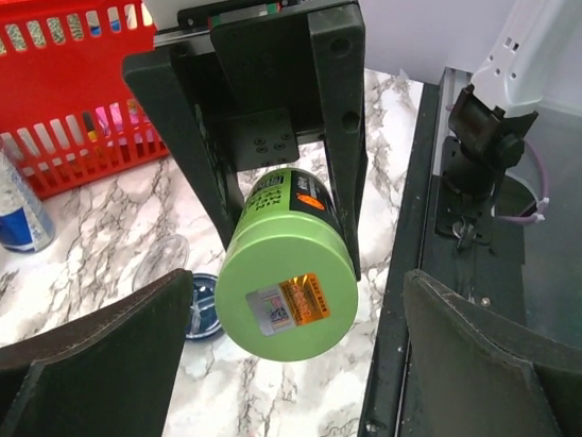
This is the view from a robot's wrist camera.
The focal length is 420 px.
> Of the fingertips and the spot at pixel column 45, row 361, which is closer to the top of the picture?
The fingertips.
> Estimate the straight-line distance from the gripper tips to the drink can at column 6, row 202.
About 36.9 cm.
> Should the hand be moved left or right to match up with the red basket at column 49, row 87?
Left.
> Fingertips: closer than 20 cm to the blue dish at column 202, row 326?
Nope.
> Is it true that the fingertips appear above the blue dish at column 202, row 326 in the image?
Yep.
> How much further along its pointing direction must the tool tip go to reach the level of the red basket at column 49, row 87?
About 27.0 cm.
